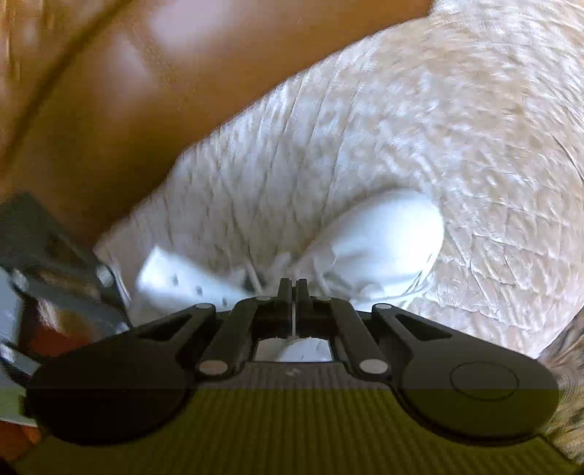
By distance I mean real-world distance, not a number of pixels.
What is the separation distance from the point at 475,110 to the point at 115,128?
536 millimetres

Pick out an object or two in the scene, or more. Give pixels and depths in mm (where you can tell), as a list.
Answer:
- thin white lace strand (294,322)
- orange leather sofa (127,91): 307 mm

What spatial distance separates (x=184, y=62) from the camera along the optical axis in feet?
1.022

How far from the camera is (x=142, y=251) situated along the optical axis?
0.397 metres

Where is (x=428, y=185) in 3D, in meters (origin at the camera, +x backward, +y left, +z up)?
(-0.297, -0.159, 0.060)

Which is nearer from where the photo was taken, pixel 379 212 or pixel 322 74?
pixel 379 212

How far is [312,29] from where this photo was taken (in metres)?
0.335

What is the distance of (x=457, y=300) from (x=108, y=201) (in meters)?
0.559

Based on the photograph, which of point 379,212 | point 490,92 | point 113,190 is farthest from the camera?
point 113,190

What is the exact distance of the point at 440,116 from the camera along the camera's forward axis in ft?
1.013

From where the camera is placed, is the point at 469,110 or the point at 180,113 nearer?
the point at 469,110

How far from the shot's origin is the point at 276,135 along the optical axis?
373 millimetres

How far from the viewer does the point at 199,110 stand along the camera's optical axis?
1.231 feet

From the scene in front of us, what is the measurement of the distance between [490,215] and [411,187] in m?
0.107

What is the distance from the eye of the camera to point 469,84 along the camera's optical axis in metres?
0.304

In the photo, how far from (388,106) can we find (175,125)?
321 millimetres

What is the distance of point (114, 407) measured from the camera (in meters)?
0.038

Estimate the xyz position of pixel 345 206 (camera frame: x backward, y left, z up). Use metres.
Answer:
(-0.320, -0.059, 0.034)
